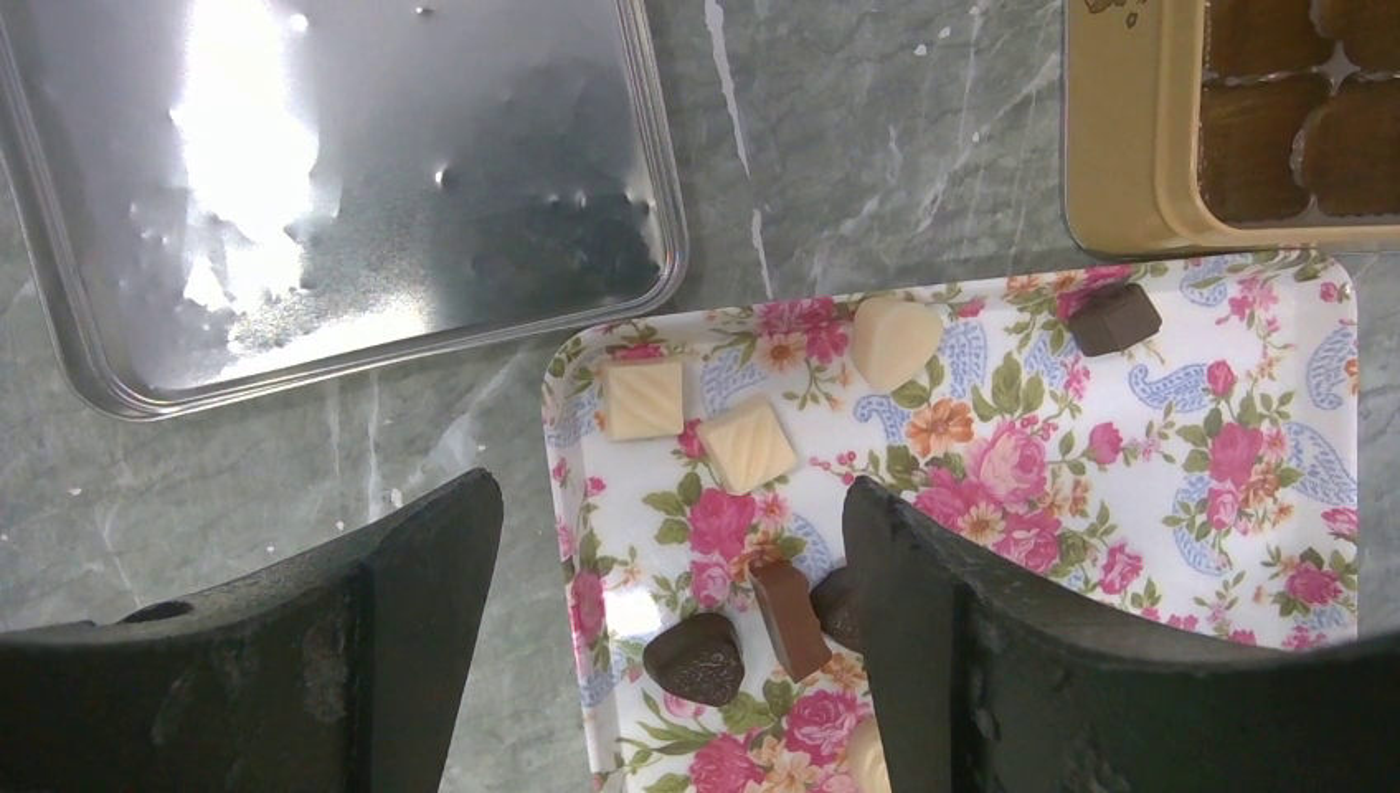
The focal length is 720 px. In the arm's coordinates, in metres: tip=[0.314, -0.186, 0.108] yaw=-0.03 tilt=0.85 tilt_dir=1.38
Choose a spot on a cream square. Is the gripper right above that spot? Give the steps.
Cream square: pixel (644, 408)
Spot straight below the gripper: (632, 442)
Error right in the picture ≈ 0.003 m
Error up in the picture ≈ 0.011 m
Picture right, in the arm's axes = (cos(yaw), sin(yaw)) = (cos(-0.03), sin(-0.03)) = (1.000, -0.030)
Picture up, in the arm's axes = (-sin(yaw), cos(yaw)) = (0.030, 1.000)
Move = error right × picture right + error up × picture up = 0.003 × (1.000, -0.030) + 0.011 × (0.030, 1.000) = (0.003, 0.011) m
New position = tip + move = (0.314, -0.186) + (0.003, 0.011) = (0.317, -0.175) m
Length of the move = √(0.003² + 0.011²) = 0.011 m
Lined up (within 0.02 m)? 0.011 < 0.02, so yes
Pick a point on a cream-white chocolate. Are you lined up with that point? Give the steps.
Cream-white chocolate: pixel (897, 337)
Spot straight below the gripper: (632, 442)
Error right in the picture ≈ 0.083 m
Error up in the picture ≈ 0.035 m
Picture right, in the arm's axes = (cos(yaw), sin(yaw)) = (cos(-0.03), sin(-0.03)) = (1.000, -0.030)
Picture up, in the arm's axes = (-sin(yaw), cos(yaw)) = (0.030, 1.000)
Move = error right × picture right + error up × picture up = 0.083 × (1.000, -0.030) + 0.035 × (0.030, 1.000) = (0.084, 0.033) m
New position = tip + move = (0.314, -0.186) + (0.084, 0.033) = (0.398, -0.153) m
Length of the move = √(0.084² + 0.033²) = 0.090 m
Lined up (within 0.02 m)? 0.090 ≥ 0.02, so no
